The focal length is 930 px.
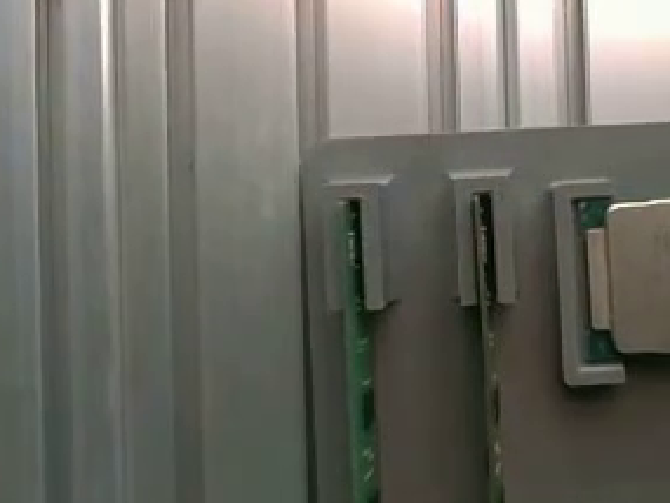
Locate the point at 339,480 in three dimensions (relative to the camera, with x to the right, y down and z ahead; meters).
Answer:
(0.002, 0.068, 0.283)

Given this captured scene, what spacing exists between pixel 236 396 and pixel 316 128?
0.08 m

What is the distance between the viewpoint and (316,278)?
28.3cm

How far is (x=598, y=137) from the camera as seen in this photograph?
0.878 feet

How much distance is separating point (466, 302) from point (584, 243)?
0.04 metres

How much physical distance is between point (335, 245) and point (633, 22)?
0.376ft

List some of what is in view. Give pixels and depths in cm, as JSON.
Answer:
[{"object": "ram", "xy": [492, 372], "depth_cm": 25.5}]

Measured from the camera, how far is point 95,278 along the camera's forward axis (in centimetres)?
29.5

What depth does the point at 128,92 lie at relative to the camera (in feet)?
0.96

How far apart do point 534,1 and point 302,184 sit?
9.1 cm

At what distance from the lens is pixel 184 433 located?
11.51 inches

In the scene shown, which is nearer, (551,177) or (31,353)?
(551,177)

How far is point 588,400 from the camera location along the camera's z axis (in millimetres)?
269

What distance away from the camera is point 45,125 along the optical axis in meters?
0.30

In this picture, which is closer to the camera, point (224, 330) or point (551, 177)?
point (551, 177)

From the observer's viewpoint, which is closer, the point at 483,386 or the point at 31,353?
the point at 483,386

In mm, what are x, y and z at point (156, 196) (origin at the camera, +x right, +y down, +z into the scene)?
(-53, -17, 292)

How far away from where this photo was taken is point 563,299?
0.851ft
